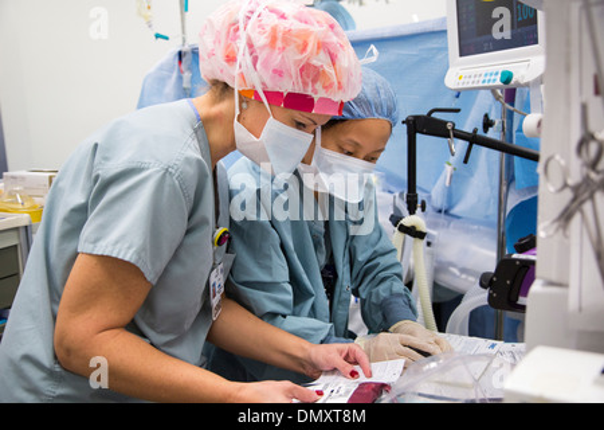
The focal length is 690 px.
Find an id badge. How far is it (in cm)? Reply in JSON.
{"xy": [216, 289], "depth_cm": 128.5}
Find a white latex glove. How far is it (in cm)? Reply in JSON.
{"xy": [393, 347], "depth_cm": 137.6}
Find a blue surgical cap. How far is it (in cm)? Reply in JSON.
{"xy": [372, 100], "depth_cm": 149.3}
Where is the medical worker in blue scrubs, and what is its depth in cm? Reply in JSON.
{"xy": [322, 245], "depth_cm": 152.6}
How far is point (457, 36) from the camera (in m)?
1.695
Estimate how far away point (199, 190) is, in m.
1.175
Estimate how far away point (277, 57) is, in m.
1.183
